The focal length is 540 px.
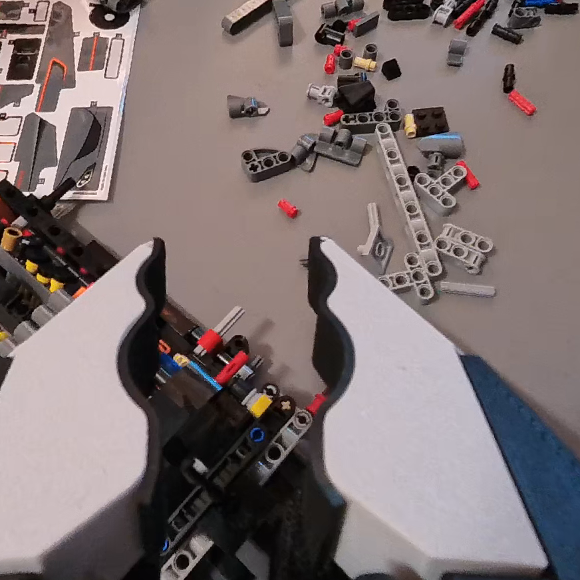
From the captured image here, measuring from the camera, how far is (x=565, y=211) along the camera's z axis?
27.0cm

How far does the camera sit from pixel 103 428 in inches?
2.99

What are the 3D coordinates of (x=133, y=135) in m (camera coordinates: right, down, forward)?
(-0.087, -0.084, 0.284)

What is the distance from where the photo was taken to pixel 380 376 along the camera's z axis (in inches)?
3.55

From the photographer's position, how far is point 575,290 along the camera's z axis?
254 millimetres

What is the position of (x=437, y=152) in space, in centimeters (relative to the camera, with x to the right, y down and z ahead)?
(7.0, -6.8, 27.5)

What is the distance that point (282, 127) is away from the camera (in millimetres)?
288

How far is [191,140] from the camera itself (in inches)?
11.15

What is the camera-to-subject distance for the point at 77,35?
1.015 ft

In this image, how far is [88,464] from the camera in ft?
0.231

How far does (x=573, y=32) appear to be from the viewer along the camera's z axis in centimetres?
31.7
